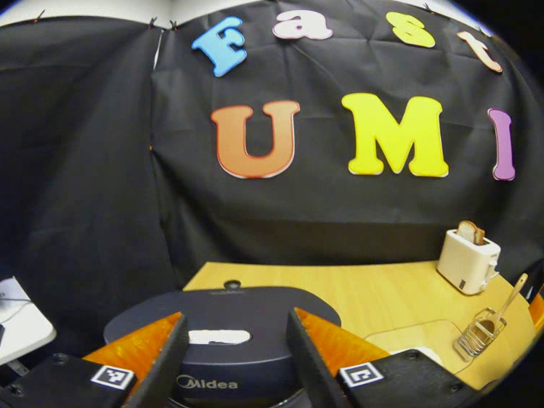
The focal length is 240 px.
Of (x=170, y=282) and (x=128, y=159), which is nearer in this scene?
(x=128, y=159)

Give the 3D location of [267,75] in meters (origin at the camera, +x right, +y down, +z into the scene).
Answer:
(0.002, -0.523, 0.708)

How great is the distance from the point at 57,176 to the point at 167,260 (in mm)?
622

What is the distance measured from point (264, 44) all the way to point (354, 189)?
2.224 feet

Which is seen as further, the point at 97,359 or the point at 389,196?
the point at 389,196

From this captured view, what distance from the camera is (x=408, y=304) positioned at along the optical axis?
458mm

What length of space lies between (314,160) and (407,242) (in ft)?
1.421

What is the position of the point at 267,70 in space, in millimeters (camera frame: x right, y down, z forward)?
(3, -543, 702)

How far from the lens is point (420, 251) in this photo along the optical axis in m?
0.660

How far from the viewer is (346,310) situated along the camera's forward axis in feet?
1.581

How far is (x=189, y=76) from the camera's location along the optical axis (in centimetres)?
77.5

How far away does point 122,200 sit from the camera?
731 millimetres

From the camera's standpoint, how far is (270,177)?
29.55 inches

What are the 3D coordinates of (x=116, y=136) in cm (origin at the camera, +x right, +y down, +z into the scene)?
(-56.4, -30.3, 68.5)

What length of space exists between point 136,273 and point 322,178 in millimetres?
822

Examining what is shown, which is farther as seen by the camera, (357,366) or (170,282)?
(170,282)

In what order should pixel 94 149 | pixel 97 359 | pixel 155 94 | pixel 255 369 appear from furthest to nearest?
pixel 155 94
pixel 94 149
pixel 255 369
pixel 97 359

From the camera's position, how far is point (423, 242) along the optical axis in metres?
0.646

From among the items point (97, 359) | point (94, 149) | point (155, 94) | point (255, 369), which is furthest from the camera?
point (155, 94)

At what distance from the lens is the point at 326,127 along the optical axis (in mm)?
677

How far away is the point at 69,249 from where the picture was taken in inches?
21.59

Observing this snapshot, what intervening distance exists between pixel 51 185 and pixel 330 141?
91.8 cm

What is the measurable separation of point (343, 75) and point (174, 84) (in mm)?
655
